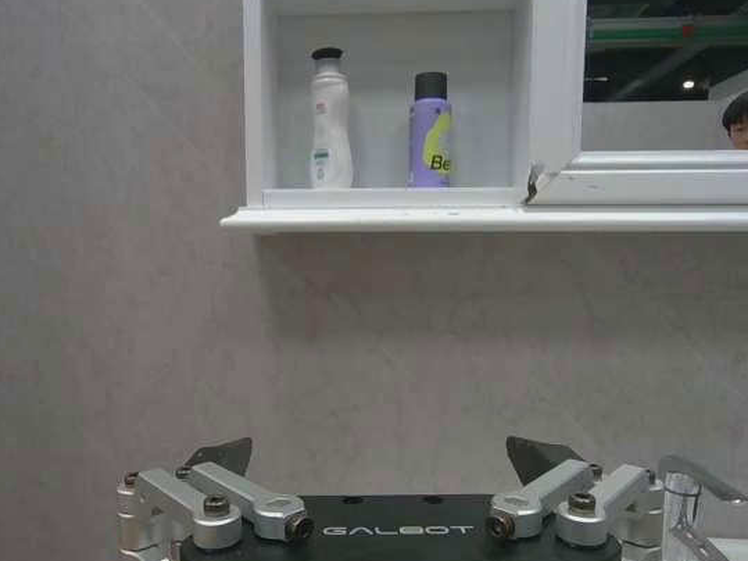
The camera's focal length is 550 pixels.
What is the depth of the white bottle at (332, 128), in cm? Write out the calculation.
True size ≈ 14.5 cm
Edge pixels: (332, 47), (332, 188)
Size in pixels = 188 - 47 = 141 px
Depth = focal length × true size / size in pixels = 550 × 14.5 / 141 = 56.6 cm
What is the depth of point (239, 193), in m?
0.66
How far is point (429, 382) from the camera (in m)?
0.67
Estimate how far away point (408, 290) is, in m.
0.66
